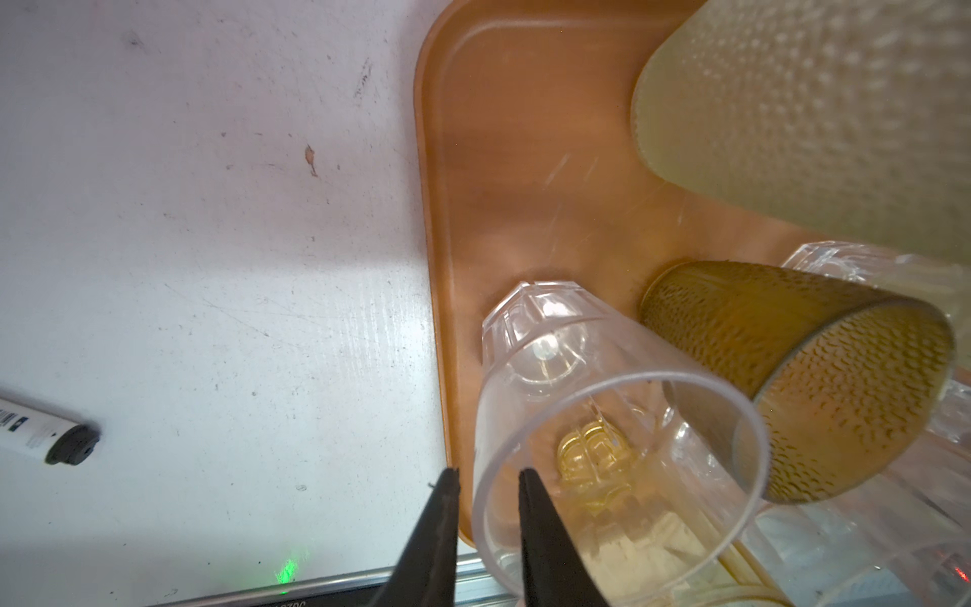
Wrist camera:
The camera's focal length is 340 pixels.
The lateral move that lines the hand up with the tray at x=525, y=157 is 0.018 meters to the right.
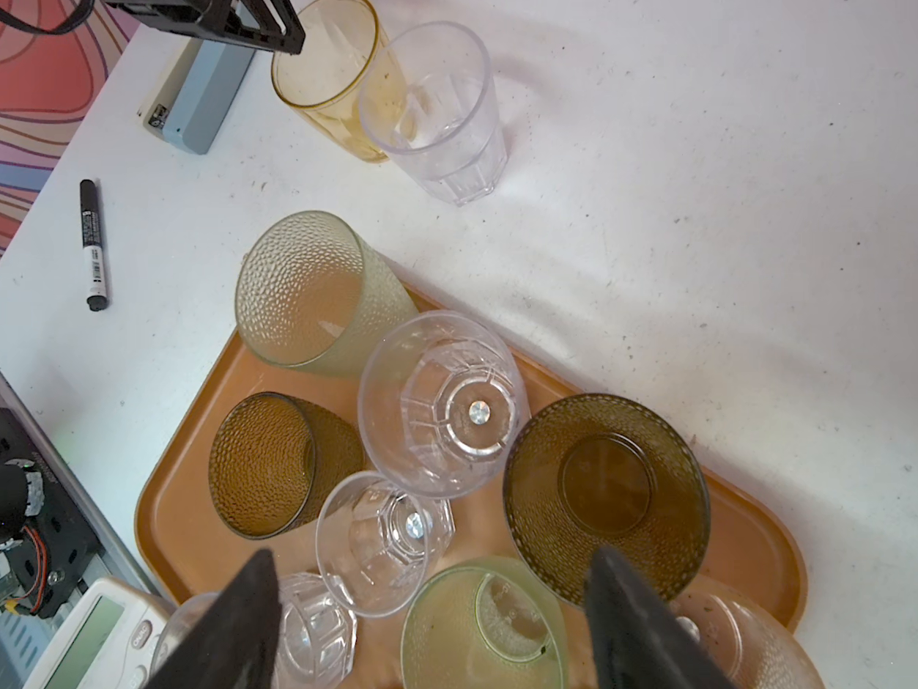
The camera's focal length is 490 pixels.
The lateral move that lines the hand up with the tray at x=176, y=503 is 0.191 meters to the left.
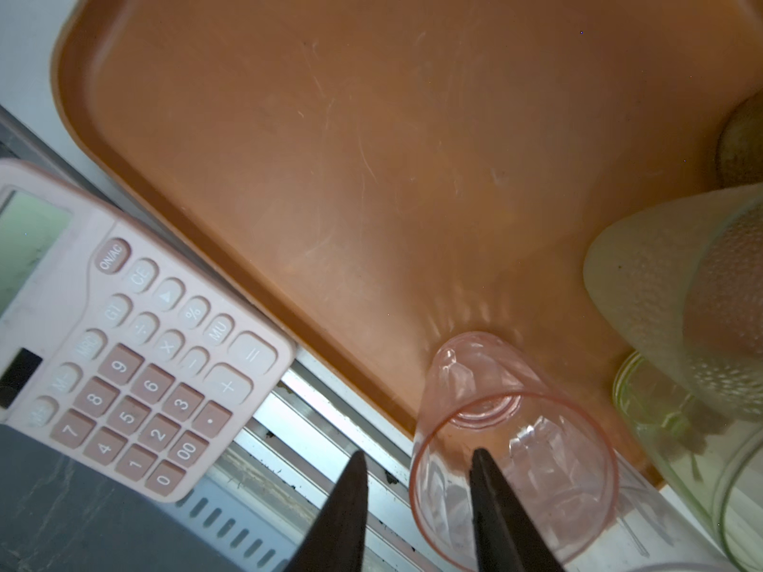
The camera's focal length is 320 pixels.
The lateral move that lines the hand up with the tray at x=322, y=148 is 0.045 meters to the left.
